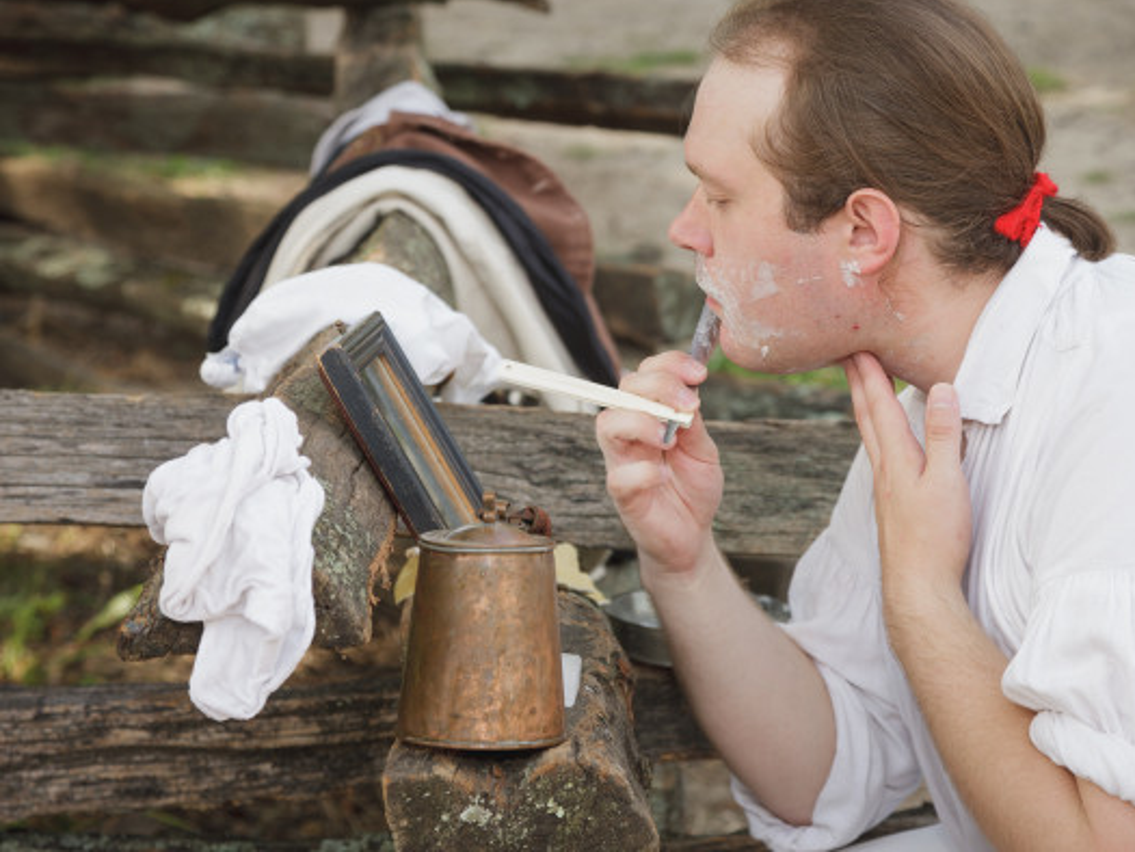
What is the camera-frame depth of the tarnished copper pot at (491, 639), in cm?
174.1
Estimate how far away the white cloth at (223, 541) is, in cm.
170.6
